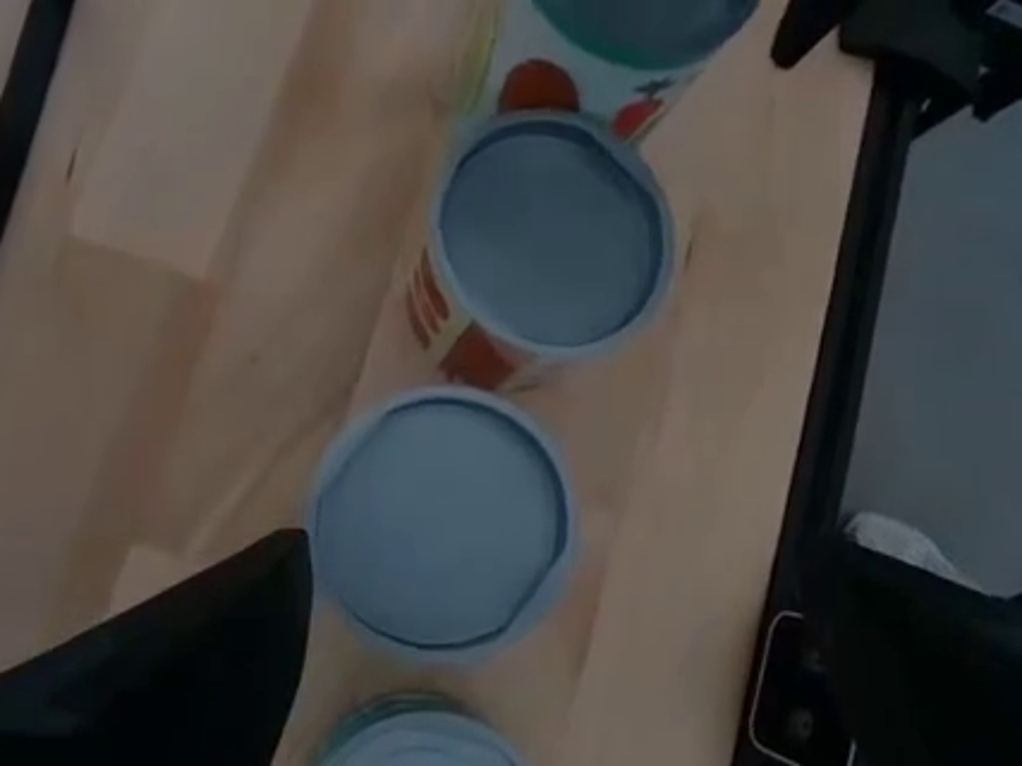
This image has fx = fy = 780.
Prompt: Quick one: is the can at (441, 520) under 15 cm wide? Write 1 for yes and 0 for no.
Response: 1

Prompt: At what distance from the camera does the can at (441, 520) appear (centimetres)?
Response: Approximately 18.8 cm

